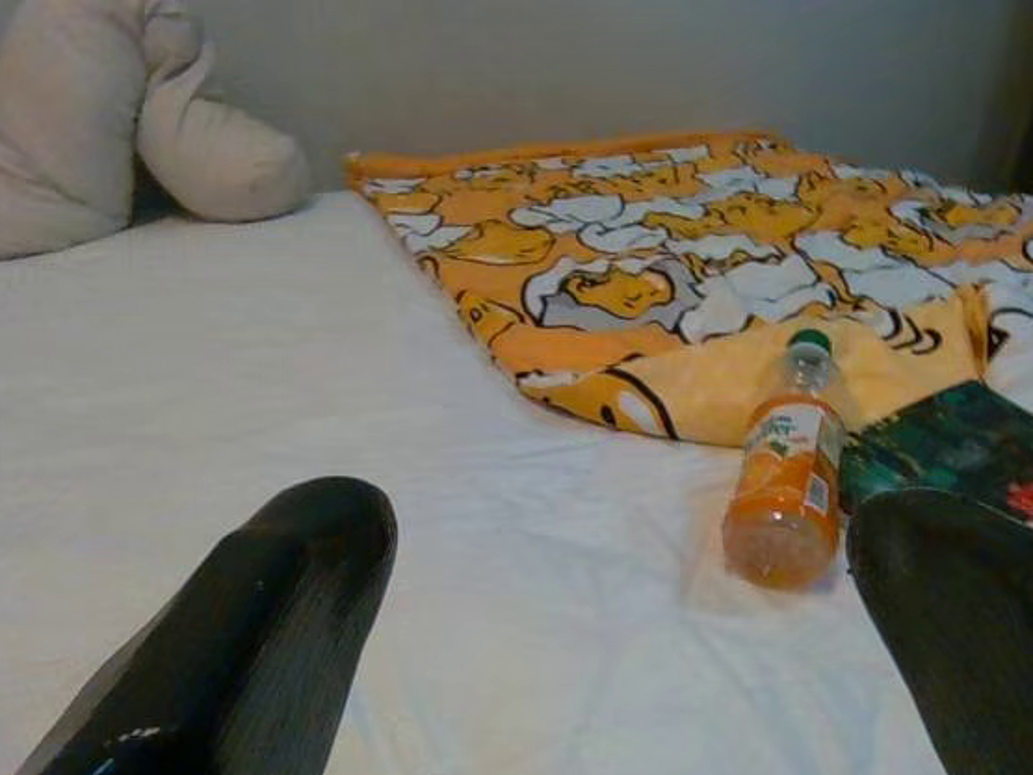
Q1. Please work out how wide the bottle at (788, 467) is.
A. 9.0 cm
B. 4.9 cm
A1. B

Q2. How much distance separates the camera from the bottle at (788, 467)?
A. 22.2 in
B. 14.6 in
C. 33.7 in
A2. B

